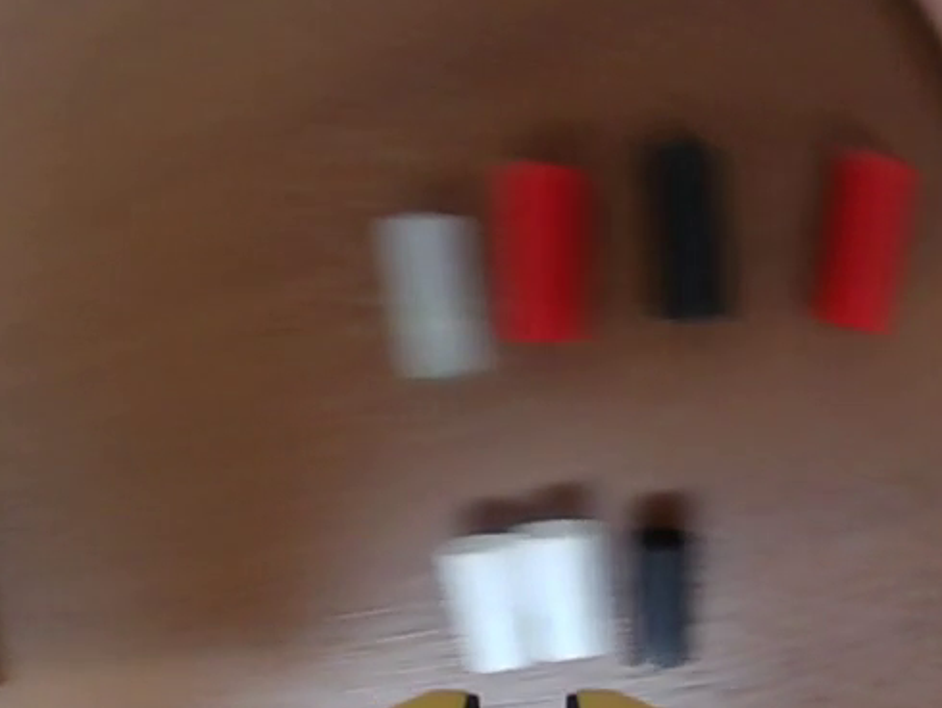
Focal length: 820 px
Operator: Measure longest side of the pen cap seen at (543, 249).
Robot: Maybe 38 mm.
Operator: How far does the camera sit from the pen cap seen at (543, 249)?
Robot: I'd say 176 mm.
